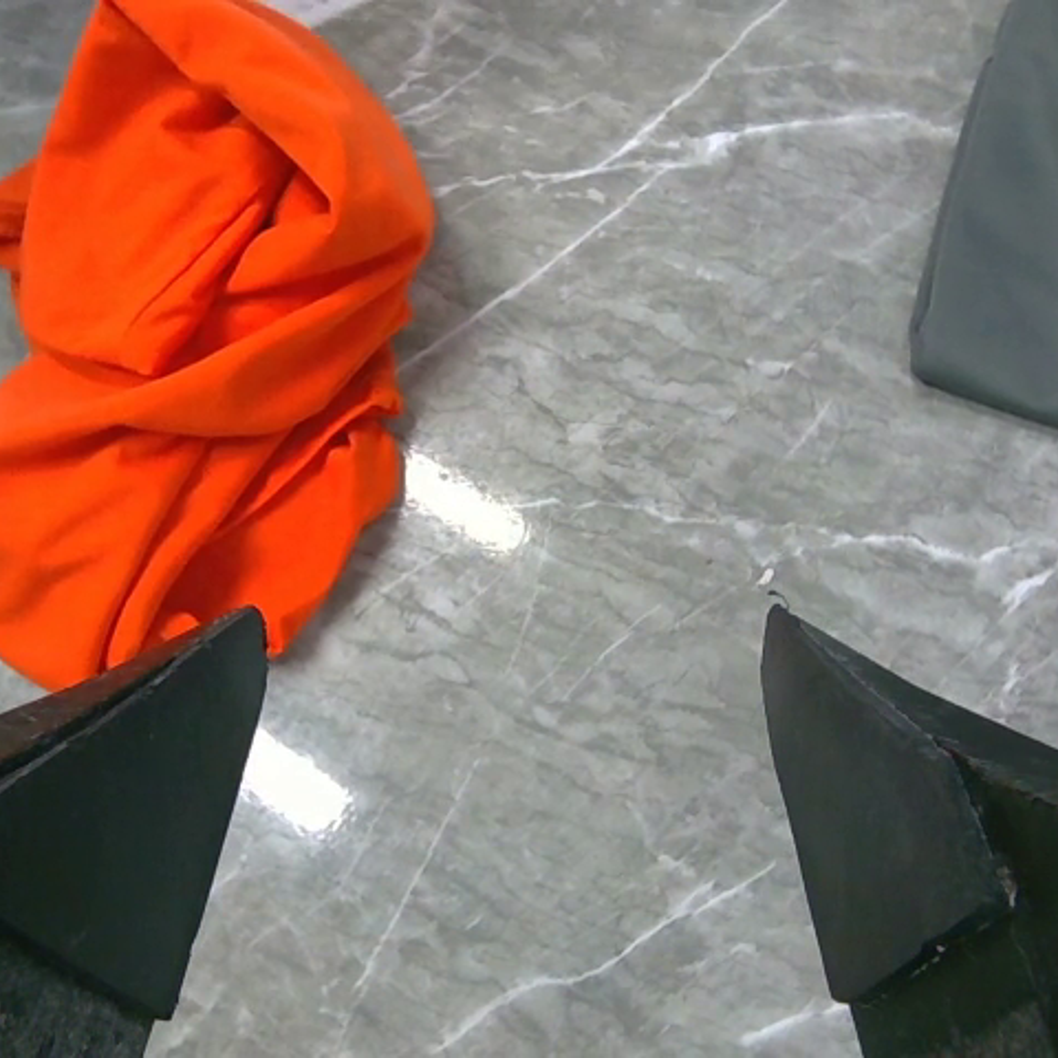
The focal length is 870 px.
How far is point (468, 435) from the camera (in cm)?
34.5
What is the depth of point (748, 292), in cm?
34.8
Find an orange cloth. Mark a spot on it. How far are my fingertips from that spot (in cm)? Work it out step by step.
Where the fingertips would meet: at (508, 632), depth ≈ 14.9 cm
Orange cloth: at (210, 236), depth ≈ 30.6 cm
Forward = object depth − fingertip depth = 30.6 − 14.9 = 15.7 cm
Right of the fingertips ≈ -11.1 cm
Down from the fingertips ≈ -12.1 cm
Total distance = √(forward² + right² + down²) = √(15.7² + (-11.1)² + (-12.1)²) = 22.7 cm
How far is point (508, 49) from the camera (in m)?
0.388
